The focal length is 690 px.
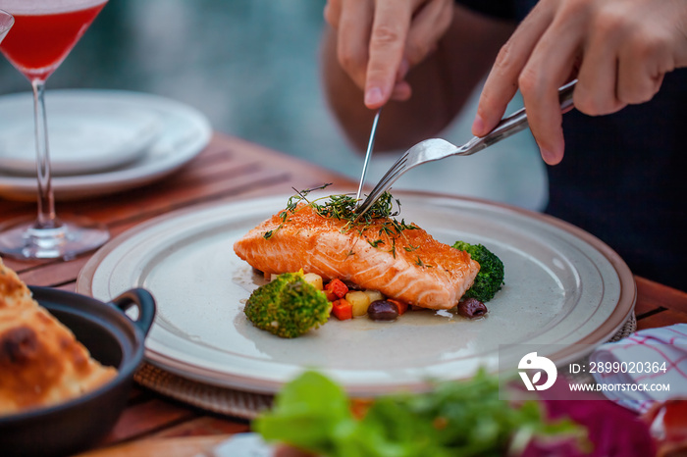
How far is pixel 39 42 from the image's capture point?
2.49 meters

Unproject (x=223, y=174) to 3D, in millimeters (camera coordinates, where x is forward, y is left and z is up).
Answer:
(3508, 609, 276)

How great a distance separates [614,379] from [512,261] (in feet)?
2.72

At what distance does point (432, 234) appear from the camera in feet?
9.02

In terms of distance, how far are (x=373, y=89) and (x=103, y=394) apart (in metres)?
1.85

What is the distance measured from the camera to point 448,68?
4.35 m

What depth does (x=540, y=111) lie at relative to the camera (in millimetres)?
2033

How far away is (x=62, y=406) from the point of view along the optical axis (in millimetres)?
1194

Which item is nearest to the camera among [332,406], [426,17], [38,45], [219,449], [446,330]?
[332,406]

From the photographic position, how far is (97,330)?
1.51 m

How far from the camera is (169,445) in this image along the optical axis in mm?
1325

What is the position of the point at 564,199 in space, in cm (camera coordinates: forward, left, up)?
(362, -116, 15)

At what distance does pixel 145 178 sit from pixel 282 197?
688mm

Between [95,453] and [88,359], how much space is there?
0.17m

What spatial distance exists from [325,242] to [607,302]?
896mm

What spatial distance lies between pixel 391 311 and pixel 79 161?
1.80 metres

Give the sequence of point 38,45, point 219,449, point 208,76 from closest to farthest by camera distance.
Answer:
point 219,449 < point 38,45 < point 208,76

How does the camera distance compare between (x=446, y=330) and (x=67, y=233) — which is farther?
(x=67, y=233)

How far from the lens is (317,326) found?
194 centimetres

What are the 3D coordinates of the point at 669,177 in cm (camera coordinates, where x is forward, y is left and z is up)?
(332, -156, 25)

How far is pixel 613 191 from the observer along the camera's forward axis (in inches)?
137

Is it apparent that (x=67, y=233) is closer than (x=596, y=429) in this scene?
No
